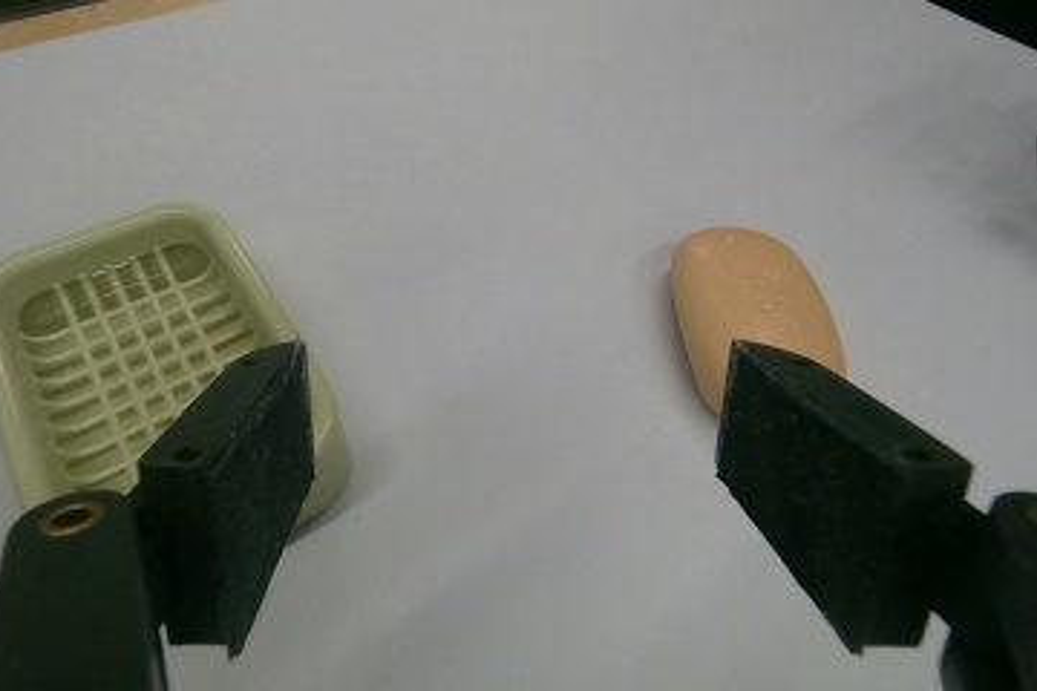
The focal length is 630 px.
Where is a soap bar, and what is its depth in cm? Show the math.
Pixel: (747, 295)
Edges: (680, 330), (818, 289)
Apparent size = √((818 - 680)² + (330 - 289)²) = 144 px
True size ≈ 5.4 cm
Depth = focal length × true size / apparent size = 630 × 5.4 / 144 = 23.6 cm
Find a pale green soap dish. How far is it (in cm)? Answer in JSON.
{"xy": [116, 312], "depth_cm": 21.5}
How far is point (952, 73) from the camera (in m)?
0.38
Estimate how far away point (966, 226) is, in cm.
29.5
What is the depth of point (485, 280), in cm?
25.6
